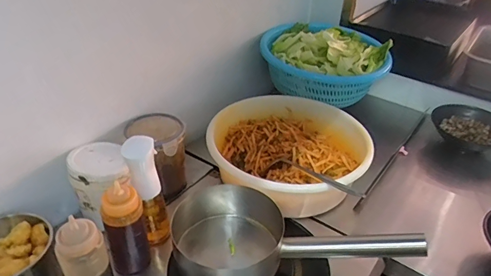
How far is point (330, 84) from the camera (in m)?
1.135
